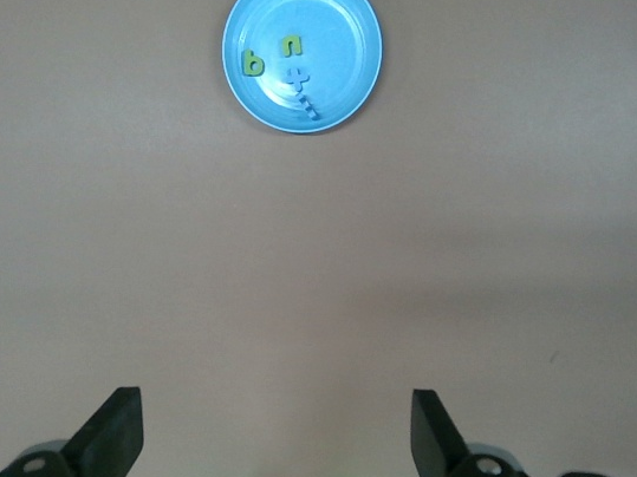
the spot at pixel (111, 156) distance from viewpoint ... 61.4 centimeters.
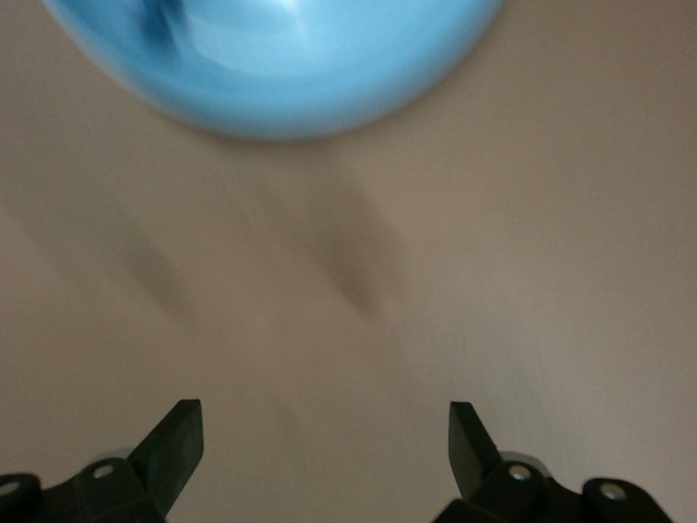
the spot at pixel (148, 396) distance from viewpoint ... 21.9 centimeters.
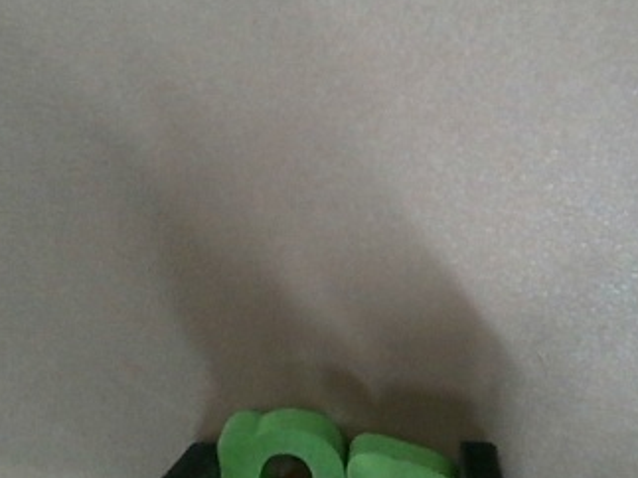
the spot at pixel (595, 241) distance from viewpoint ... 13.9 centimeters.
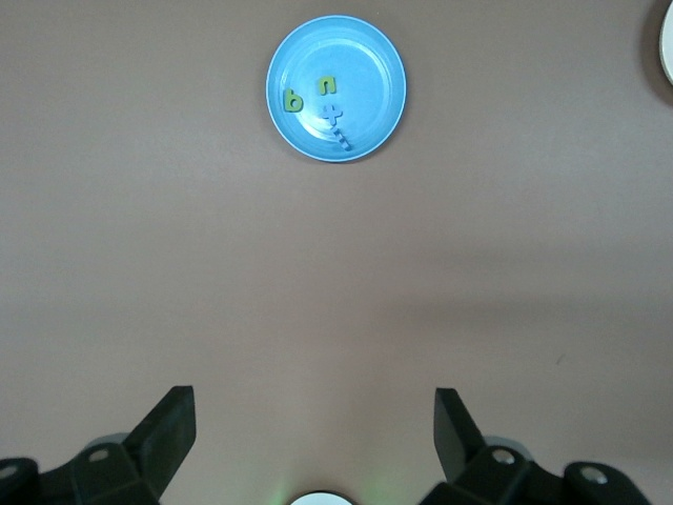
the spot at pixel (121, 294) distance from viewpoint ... 65.8 centimeters.
